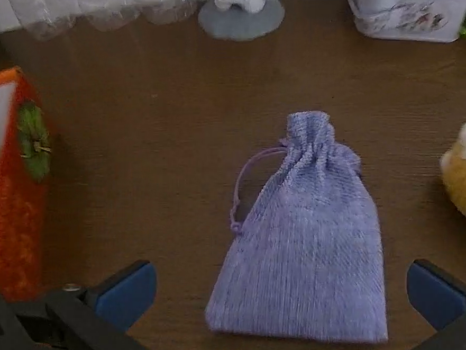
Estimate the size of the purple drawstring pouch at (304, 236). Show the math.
Physical size ~ 12.8 cm
Opposite edges: (295, 338), (316, 110)
Size in the image = sqrt((316 - 295)**2 + (338 - 110)**2) = 229 px
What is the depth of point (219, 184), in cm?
25.7
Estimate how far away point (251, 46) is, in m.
0.34
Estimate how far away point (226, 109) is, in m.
0.29
